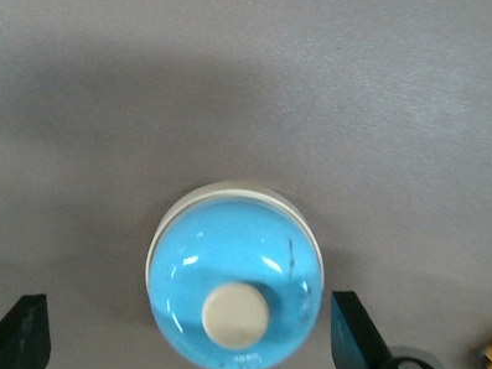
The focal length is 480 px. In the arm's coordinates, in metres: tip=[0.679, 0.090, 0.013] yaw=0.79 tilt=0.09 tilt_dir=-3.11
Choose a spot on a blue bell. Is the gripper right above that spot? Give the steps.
Blue bell: at (233, 276)
Where the gripper would land: (189, 301)
Error right in the picture ~ 0.016 m
Error up in the picture ~ 0.014 m
Picture right, in the arm's axes = (cos(yaw), sin(yaw)) = (cos(0.79), sin(0.79)) = (0.704, 0.710)
Picture up, in the arm's axes = (-sin(yaw), cos(yaw)) = (-0.710, 0.704)
Move = error right * picture right + error up * picture up = 0.016 * (0.704, 0.710) + 0.014 * (-0.710, 0.704) = (0.001, 0.021) m
Target = tip + move = (0.679, 0.090) + (0.001, 0.021) = (0.680, 0.111) m
Distance to move = sqrt(0.001**2 + 0.021**2) = 0.021 m
Lined up (within 0.02 m)? 0.021 >= 0.02, so no
